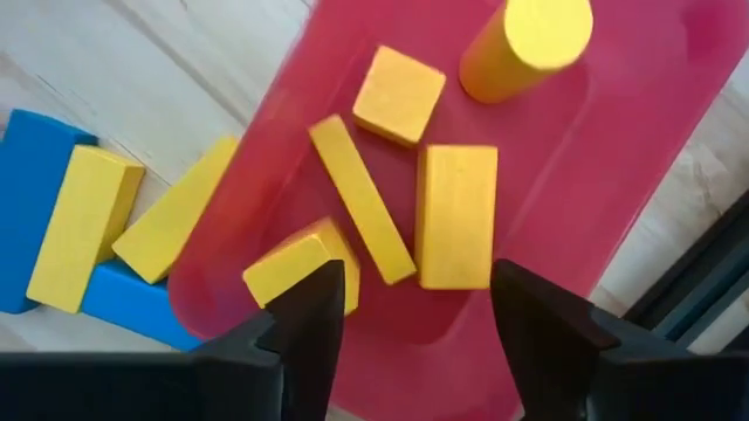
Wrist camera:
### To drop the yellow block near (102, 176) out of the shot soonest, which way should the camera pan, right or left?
right

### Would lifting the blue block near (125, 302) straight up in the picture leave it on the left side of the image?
yes

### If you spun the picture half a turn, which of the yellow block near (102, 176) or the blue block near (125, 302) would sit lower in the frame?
the yellow block

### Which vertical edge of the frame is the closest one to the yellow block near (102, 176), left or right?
left

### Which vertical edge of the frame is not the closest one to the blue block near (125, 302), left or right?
right

